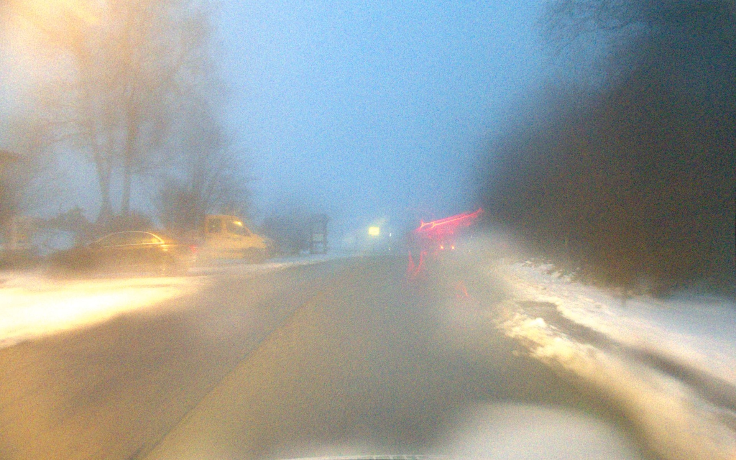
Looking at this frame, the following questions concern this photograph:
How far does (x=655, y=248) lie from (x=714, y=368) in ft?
24.6

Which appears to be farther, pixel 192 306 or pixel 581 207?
pixel 581 207

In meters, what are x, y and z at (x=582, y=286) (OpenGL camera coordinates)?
(4.99, -1.37, -14.84)

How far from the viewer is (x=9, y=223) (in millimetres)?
20108

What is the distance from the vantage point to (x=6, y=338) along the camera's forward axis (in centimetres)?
790

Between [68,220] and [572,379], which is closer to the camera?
[572,379]

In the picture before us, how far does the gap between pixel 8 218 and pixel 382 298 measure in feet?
44.1

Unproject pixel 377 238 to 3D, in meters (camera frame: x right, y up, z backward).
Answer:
(0.37, -1.17, -63.61)

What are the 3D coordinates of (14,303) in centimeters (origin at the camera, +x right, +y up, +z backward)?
(-701, -144, -1206)

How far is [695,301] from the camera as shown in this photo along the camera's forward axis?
13216 millimetres

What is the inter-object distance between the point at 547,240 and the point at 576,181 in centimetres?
1142

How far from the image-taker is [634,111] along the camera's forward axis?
11.9m

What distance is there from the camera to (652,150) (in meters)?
12.1

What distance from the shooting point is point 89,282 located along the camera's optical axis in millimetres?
17388

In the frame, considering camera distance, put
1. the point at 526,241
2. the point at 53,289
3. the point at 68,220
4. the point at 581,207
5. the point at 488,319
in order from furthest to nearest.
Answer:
the point at 68,220, the point at 526,241, the point at 53,289, the point at 581,207, the point at 488,319

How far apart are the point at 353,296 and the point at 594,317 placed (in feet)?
18.1

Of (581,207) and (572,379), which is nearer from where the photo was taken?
(572,379)

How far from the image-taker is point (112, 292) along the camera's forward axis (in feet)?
46.7

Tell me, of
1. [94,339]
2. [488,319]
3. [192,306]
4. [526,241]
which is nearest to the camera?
[94,339]

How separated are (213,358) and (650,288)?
10.1m

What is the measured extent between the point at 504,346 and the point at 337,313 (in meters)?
3.91

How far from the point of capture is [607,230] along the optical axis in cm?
1368

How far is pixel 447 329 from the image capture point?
9.69 metres
